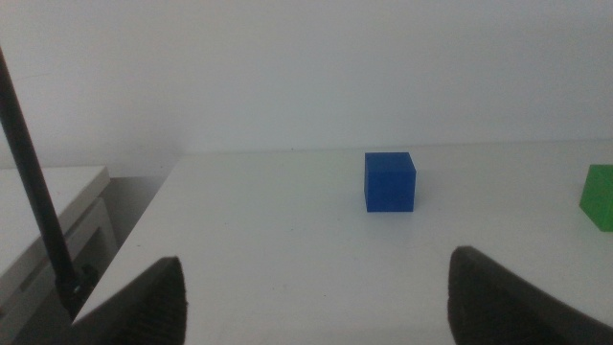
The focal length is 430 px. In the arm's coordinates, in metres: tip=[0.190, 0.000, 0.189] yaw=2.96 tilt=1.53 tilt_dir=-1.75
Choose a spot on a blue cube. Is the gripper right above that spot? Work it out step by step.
Blue cube: pixel (390, 180)
Going straight down, the gripper lands: below the picture
Error right in the picture ≈ 0.081 m
Error up in the picture ≈ 0.322 m
Picture right, in the arm's axes = (cos(yaw), sin(yaw)) = (cos(2.96), sin(2.96)) = (-0.984, 0.181)
Picture up, in the arm's axes = (-sin(yaw), cos(yaw)) = (-0.181, -0.984)
Move = error right * picture right + error up * picture up = 0.081 * (-0.984, 0.181) + 0.322 * (-0.181, -0.984) = (-0.138, -0.302) m
Target = tip + move = (0.190, 0.000) + (-0.138, -0.302) = (0.052, -0.302) m
Length of the move = sqrt((-0.138)^2 + (-0.302)^2) = 0.332 m
Lined up (within 0.02 m)? 0.332 >= 0.02, so no
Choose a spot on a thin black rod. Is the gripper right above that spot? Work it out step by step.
Thin black rod: pixel (35, 182)
Going straight down, the gripper lands: below the picture
Error right in the picture ≈ -0.281 m
Error up in the picture ≈ 0.305 m
Picture right, in the arm's axes = (cos(yaw), sin(yaw)) = (cos(2.96), sin(2.96)) = (-0.984, 0.181)
Picture up, in the arm's axes = (-sin(yaw), cos(yaw)) = (-0.181, -0.984)
Move = error right * picture right + error up * picture up = -0.281 * (-0.984, 0.181) + 0.305 * (-0.181, -0.984) = (0.221, -0.351) m
Target = tip + move = (0.190, 0.000) + (0.221, -0.351) = (0.411, -0.351) m
Length of the move = sqrt(0.221^2 + (-0.351)^2) = 0.415 m
Lined up (within 0.02 m)? 0.415 >= 0.02, so no
